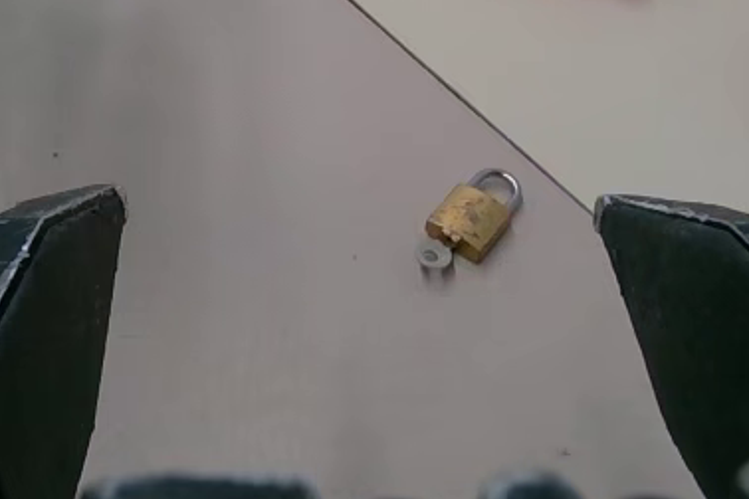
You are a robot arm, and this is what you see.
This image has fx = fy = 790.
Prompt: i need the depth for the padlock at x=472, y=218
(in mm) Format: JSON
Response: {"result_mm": 279}

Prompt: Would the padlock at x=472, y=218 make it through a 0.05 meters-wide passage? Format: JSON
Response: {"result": true}

